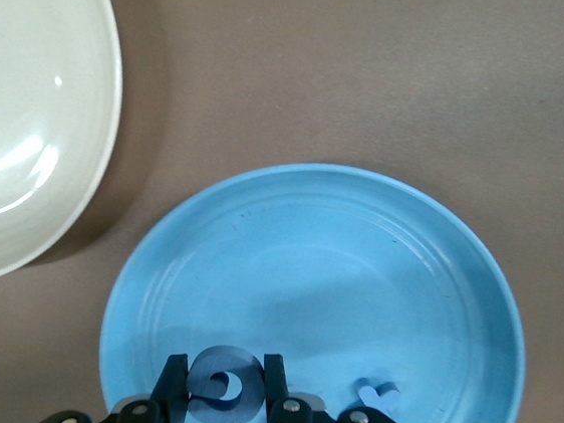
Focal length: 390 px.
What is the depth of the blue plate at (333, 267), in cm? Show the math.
True span ≈ 18.3 cm
Opposite edges: (124, 268), (522, 339)
Span in the image = √((522 - 124)² + (339 - 268)²) = 404 px
Depth = focal length × true span / span in the image = 390 × 18.3 / 404 = 17.7 cm
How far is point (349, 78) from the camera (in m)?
0.184
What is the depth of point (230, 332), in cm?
20.3
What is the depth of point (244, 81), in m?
0.188
